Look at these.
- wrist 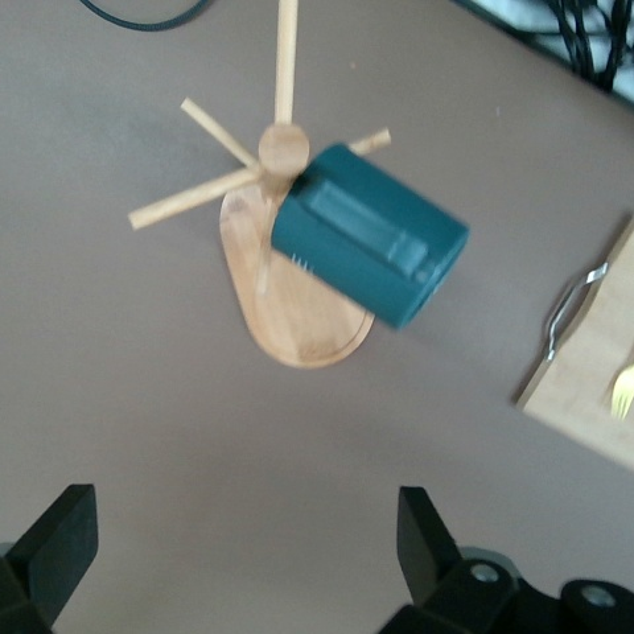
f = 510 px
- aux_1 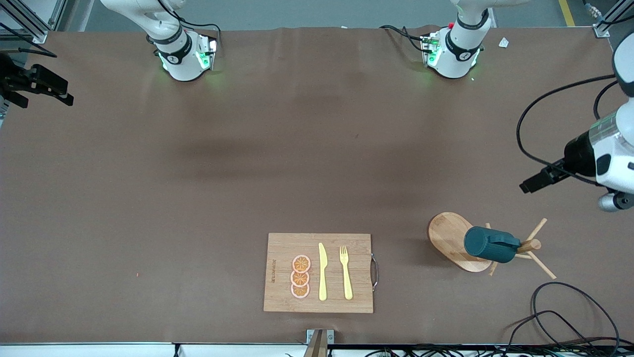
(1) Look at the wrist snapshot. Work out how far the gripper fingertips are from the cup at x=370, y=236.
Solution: 158 millimetres.
